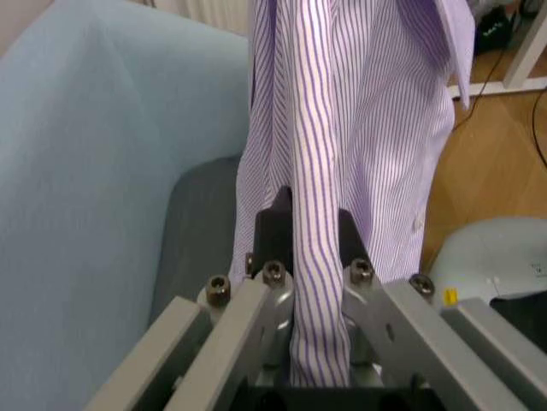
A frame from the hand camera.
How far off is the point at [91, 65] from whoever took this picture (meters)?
It's roughly 0.518 m from the lens.

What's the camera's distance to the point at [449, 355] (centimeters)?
Roughly 6.4 cm from the viewpoint.

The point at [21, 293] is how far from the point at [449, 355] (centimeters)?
Looks like 48.1 cm.

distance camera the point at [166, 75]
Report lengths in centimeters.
About 61.7 cm.

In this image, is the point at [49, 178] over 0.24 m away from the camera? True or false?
True.

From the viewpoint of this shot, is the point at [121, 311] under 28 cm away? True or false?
False.

